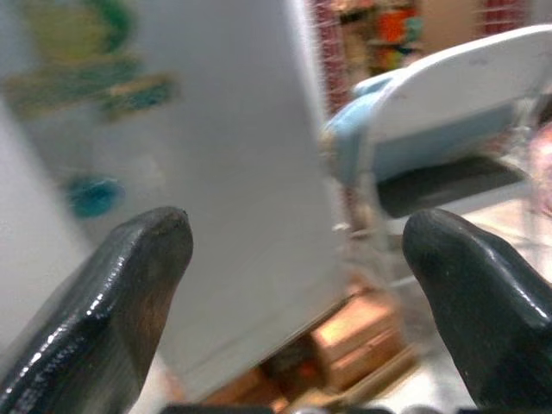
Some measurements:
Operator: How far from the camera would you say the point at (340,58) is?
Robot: Close to 1075 millimetres.
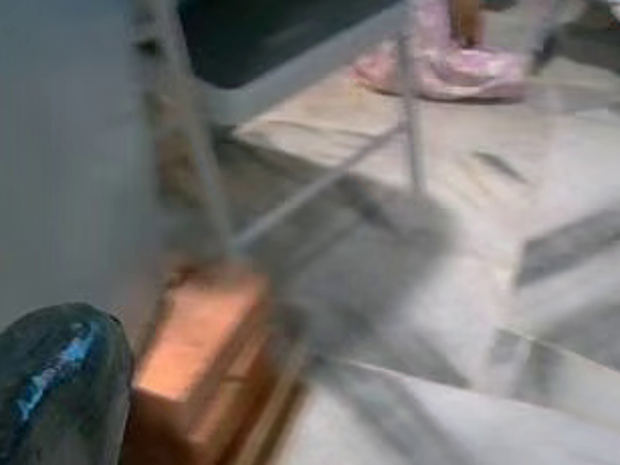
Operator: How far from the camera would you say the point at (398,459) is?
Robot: Close to 976 millimetres.
